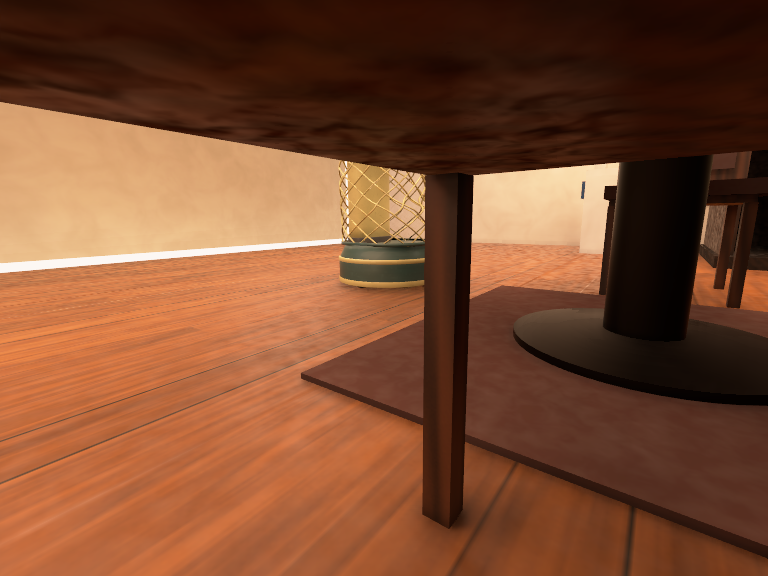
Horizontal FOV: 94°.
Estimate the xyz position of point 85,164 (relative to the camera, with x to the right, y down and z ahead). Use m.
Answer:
(-3.045, -1.260, 3.669)

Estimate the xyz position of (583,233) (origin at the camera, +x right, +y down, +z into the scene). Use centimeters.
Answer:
(192.6, -52.6, 347.2)

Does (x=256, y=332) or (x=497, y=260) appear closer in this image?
(x=256, y=332)

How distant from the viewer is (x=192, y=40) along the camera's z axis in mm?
86

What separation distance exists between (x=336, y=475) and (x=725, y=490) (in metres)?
0.49

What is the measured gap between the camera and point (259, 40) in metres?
0.09

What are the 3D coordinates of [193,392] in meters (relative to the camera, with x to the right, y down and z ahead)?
(-0.400, 0.219, 0.755)

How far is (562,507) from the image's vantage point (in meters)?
0.44

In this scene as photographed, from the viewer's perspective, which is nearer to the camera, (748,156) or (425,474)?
(425,474)

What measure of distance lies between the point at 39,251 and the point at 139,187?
113.4cm

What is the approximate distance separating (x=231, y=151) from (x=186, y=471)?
5.16 m

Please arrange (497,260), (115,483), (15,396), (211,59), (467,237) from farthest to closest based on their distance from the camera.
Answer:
1. (497,260)
2. (15,396)
3. (115,483)
4. (467,237)
5. (211,59)

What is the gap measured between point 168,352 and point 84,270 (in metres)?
2.41

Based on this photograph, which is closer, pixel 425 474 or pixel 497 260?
pixel 425 474

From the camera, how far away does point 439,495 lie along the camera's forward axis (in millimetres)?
416

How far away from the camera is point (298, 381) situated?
80.0 centimetres

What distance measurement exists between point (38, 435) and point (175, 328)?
24.45 inches

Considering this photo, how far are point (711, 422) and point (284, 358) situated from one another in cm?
87.0

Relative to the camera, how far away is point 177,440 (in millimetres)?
590

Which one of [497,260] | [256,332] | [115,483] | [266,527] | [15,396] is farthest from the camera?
[497,260]

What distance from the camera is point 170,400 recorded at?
2.369 feet

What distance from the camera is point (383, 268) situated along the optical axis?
1.77 m

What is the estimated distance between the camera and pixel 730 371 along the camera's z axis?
0.71 m
